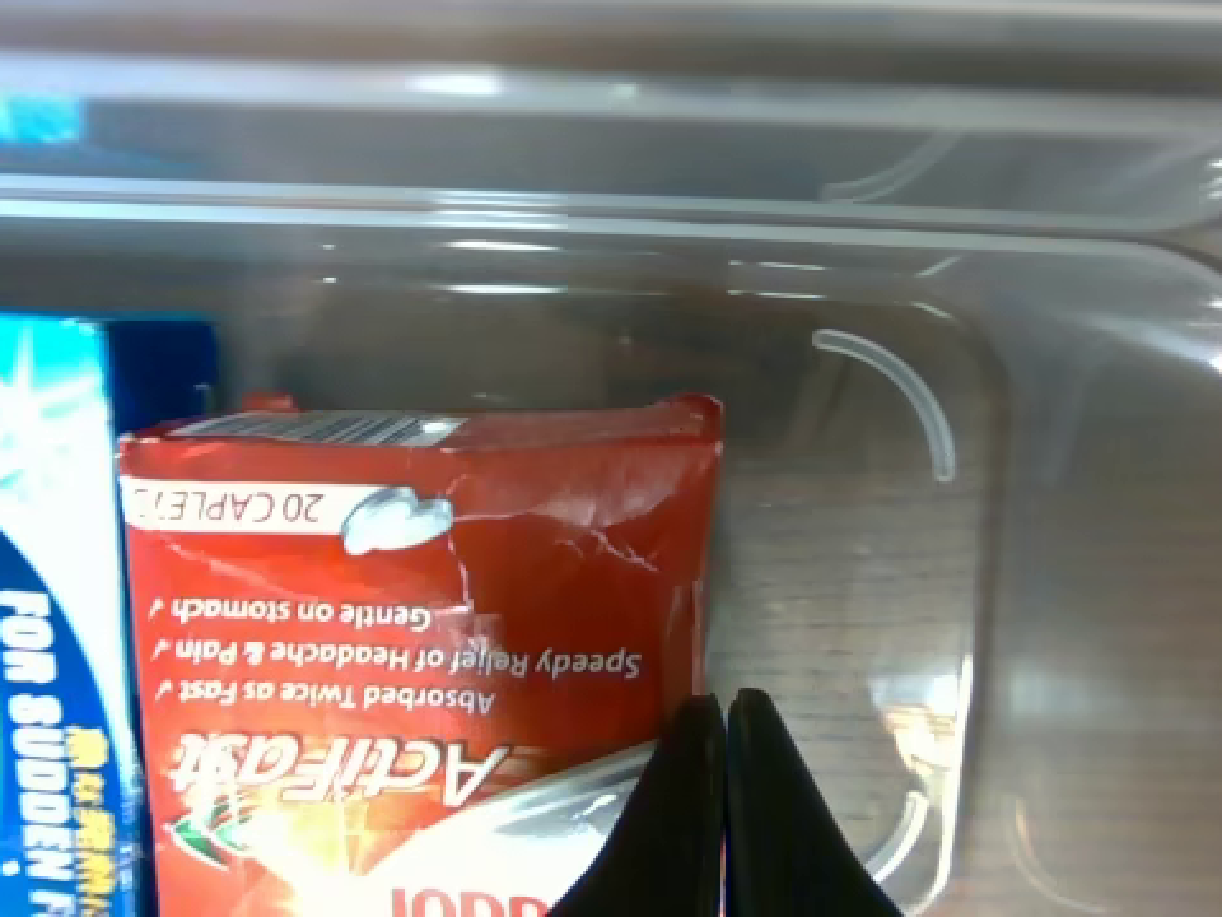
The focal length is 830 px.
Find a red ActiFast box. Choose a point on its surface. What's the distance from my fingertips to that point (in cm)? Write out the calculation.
Where the fingertips would meet: at (721, 758), depth ≈ 9.5 cm
Red ActiFast box: at (416, 574), depth ≈ 9.3 cm
Ahead = object depth - fingertip depth = 9.3 - 9.5 = -0.2 cm
Right of the fingertips ≈ -3.4 cm
Down from the fingertips ≈ -2.1 cm
Distance = √(ahead² + right² + down²) = √((-0.2)² + (-3.4)² + (-2.1)²) = 4.0 cm
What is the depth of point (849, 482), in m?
0.13
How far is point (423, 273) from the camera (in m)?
0.13
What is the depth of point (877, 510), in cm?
13.4
